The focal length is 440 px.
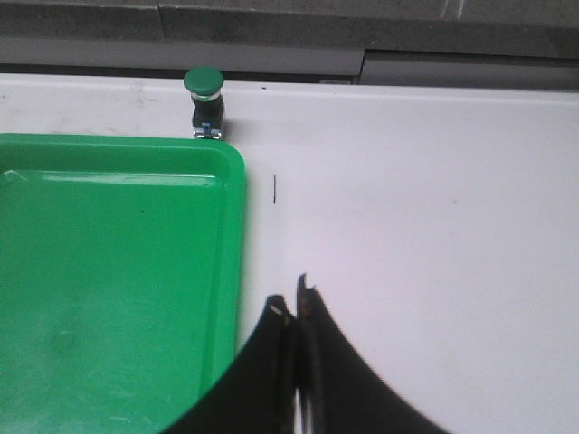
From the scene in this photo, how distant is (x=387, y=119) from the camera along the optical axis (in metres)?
0.519

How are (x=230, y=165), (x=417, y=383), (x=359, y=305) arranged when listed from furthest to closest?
1. (x=230, y=165)
2. (x=359, y=305)
3. (x=417, y=383)

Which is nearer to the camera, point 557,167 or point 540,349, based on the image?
point 540,349

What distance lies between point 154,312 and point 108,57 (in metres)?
0.321

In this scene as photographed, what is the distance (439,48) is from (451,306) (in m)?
0.295

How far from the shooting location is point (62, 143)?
0.423 meters

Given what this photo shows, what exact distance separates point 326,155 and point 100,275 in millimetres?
251

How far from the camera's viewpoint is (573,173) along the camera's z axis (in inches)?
18.99

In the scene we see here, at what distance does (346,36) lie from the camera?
1.616ft

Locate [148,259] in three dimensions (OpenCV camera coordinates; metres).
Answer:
(-0.119, 0.046, 0.387)

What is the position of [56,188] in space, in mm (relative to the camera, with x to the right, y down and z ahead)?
(-219, -17, 427)

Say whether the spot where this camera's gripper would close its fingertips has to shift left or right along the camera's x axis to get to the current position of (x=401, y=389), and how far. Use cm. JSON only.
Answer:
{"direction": "right", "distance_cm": 8.3}

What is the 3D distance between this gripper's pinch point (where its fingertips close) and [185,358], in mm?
251

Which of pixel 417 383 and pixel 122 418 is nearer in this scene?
pixel 122 418

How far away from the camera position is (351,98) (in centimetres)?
53.8

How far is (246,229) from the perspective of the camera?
1.356 ft

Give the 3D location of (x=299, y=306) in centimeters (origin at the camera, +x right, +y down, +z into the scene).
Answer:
(0.3, 2.3, 10.1)

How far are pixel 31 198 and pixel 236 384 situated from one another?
1.365 feet

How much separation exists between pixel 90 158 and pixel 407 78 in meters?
0.379

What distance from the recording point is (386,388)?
73 mm

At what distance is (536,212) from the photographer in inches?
17.59

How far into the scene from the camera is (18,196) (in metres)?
0.419

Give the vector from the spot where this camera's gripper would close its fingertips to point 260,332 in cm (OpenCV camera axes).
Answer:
(-0.8, -0.6, -2.6)

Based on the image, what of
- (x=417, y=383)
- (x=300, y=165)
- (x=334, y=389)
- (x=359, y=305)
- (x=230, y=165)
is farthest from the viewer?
(x=300, y=165)

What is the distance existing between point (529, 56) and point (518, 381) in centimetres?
37.6

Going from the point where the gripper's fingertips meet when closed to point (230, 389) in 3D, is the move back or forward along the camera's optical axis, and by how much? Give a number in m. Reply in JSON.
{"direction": "back", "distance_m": 0.045}

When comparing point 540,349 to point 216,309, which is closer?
point 216,309
